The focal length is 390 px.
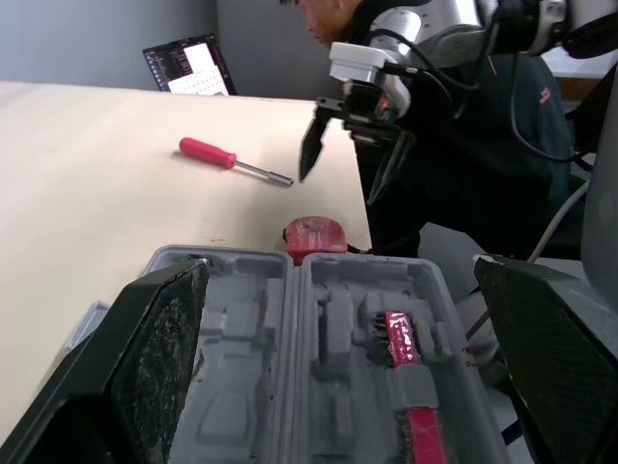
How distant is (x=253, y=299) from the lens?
0.301m

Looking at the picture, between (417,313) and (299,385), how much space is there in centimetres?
10.7

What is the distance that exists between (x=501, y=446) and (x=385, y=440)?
0.203 ft

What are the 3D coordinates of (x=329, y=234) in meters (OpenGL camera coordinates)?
(0.020, -0.002, -0.374)

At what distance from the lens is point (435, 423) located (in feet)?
0.728

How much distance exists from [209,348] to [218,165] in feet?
0.955

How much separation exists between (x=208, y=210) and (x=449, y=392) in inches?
11.31

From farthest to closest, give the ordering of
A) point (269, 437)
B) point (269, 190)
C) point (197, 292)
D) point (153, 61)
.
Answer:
point (153, 61), point (269, 190), point (269, 437), point (197, 292)

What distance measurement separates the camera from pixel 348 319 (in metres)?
0.287

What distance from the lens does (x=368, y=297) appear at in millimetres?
305

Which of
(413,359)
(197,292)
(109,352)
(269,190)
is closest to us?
(109,352)

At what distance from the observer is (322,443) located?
217 mm

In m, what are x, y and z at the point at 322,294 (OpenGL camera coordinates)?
(0.011, -0.048, -0.308)

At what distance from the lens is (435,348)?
0.881ft

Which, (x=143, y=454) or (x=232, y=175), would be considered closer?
(x=143, y=454)

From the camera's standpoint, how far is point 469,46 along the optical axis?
35.9 cm

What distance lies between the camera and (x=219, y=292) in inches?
12.18

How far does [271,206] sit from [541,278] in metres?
0.365

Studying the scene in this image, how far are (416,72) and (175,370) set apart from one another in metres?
0.321

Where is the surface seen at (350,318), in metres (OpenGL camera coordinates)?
(0.031, -0.063, -0.288)

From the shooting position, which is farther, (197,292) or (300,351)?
(300,351)

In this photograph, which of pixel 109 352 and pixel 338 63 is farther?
pixel 338 63

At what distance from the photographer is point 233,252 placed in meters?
0.343
